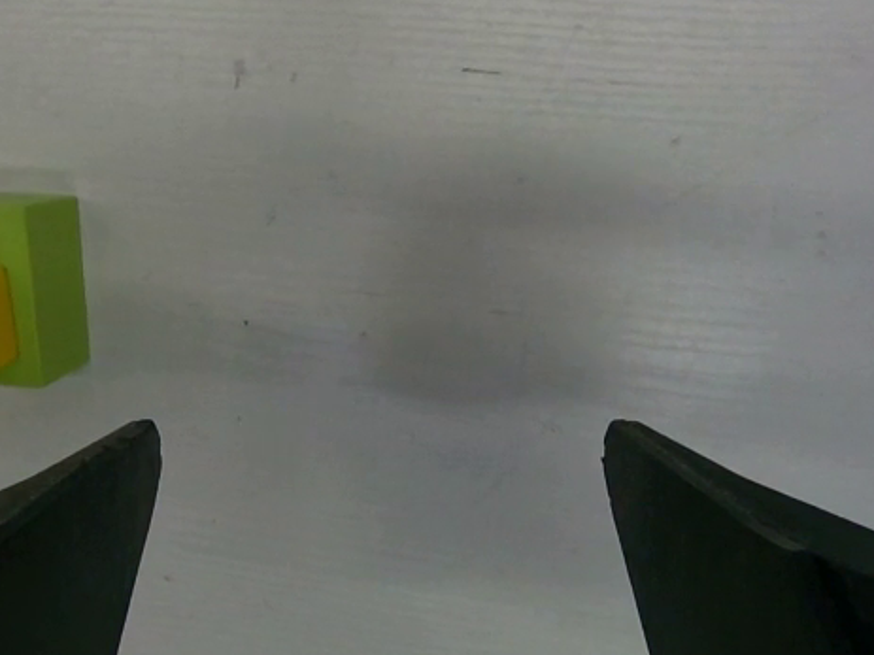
Rotating the image by a full turn, which half holds the green block @ (27, 235), right or left?
left
Should someone who says the green block @ (27, 235) appears left of the gripper in the wrist camera view be corrected?
no
